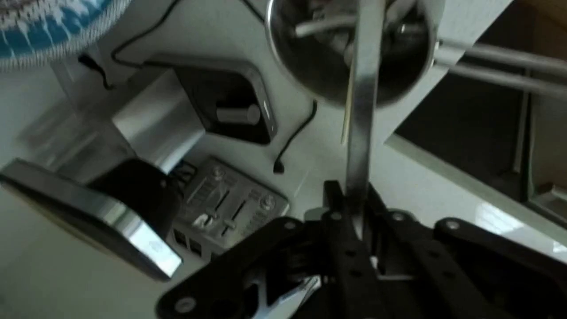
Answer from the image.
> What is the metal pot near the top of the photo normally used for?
Cooking food
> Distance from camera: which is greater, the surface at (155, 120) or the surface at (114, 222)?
the surface at (155, 120)
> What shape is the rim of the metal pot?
Round
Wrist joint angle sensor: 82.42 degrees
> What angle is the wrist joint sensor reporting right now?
The wrist joint sensor is reporting 82.42 degrees.
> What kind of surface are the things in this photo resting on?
They are resting on a pale, light-coloured countertop.
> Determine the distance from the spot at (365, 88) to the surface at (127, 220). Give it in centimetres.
38.8 cm
